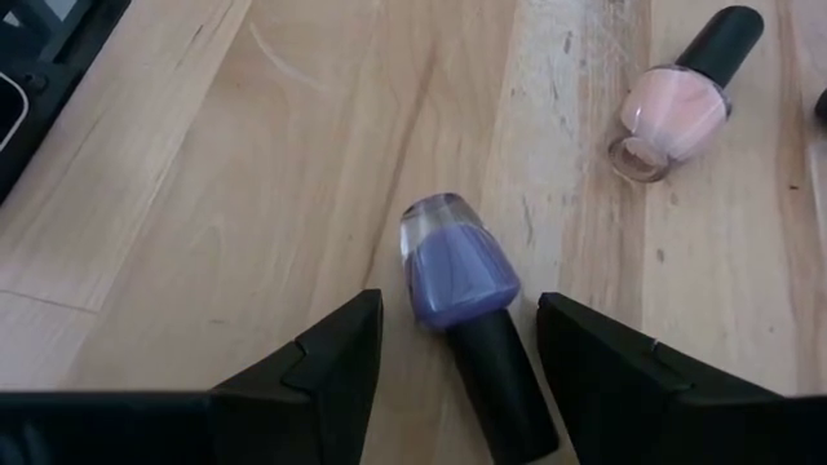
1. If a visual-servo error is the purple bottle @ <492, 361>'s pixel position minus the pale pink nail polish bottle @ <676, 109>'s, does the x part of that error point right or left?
Left
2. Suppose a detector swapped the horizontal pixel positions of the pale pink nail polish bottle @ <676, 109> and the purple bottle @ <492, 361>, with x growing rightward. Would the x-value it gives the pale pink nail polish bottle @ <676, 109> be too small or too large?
Too small
